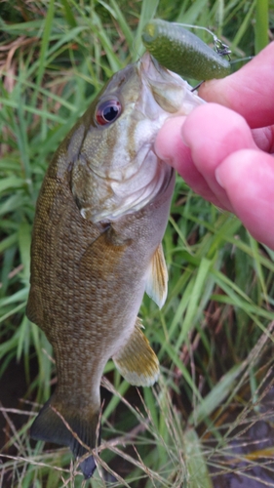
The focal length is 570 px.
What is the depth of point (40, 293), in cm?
29.4
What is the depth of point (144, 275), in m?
0.289
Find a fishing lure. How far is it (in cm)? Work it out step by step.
Location: (183, 51)
Edge pixels: (143, 29), (227, 74)
Span in the image = √((227 - 143)² + (74 - 29)²) = 95 px
Physical span ≈ 3.6 cm
Distance from the camera = focal length · physical span / span in the image = 570 · 3.6 / 95 = 21.6 cm
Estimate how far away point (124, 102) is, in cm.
24.4
